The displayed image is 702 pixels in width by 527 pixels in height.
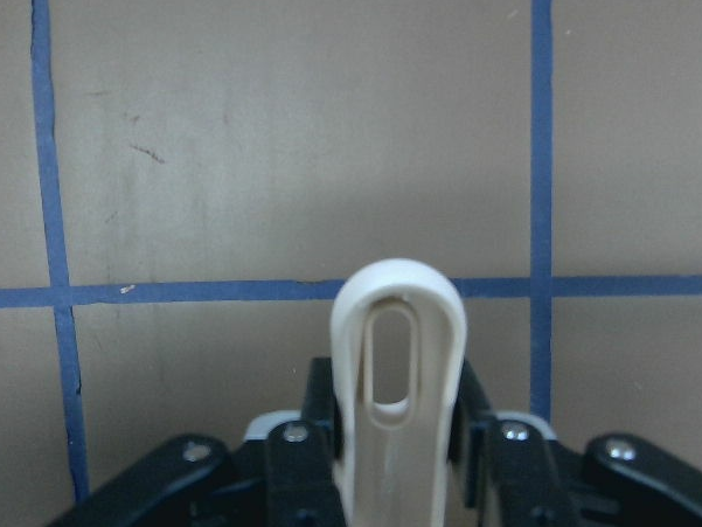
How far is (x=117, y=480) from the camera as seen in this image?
94 millimetres

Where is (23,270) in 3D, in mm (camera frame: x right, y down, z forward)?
(-167, 4, 275)

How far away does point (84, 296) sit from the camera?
0.896 ft

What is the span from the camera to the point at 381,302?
0.436ft

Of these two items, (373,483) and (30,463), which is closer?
(373,483)

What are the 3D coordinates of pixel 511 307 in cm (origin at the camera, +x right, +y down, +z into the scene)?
(7.6, 2.1, 25.8)

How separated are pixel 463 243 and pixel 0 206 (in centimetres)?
23.3

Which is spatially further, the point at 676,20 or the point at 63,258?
the point at 63,258

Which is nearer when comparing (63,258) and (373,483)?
(373,483)

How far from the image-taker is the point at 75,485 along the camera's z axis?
0.280m

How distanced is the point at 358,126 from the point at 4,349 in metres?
0.215

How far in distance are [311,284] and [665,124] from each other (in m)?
0.180

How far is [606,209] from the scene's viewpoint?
252 mm

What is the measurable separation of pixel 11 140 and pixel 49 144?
0.068 feet

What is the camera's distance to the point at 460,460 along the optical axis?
12.9cm

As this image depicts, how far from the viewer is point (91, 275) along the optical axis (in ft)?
0.893

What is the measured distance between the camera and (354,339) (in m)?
0.130

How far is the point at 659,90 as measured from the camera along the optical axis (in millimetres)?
248

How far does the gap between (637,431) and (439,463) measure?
166 millimetres

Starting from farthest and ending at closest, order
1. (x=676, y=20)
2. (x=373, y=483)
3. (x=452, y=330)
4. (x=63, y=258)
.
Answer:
1. (x=63, y=258)
2. (x=676, y=20)
3. (x=373, y=483)
4. (x=452, y=330)

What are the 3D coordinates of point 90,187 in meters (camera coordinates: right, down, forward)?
(-0.130, -0.038, 0.270)

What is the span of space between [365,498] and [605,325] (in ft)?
0.519

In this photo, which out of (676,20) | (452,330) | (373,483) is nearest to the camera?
(452,330)
